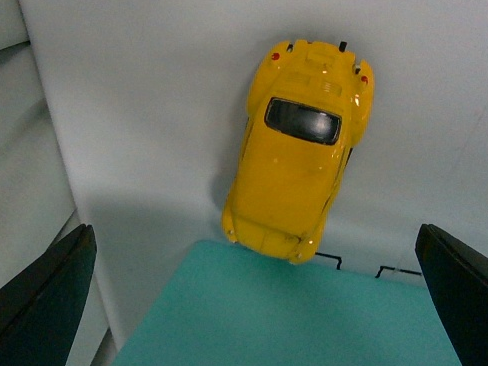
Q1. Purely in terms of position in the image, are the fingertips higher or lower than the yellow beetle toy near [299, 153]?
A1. Lower.

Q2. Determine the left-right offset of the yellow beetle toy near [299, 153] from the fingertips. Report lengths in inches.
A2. 0.8 inches to the right.

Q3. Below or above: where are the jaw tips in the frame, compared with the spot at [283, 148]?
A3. Below.

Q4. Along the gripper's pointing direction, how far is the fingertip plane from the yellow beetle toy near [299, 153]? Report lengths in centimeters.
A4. 4.3 centimeters.

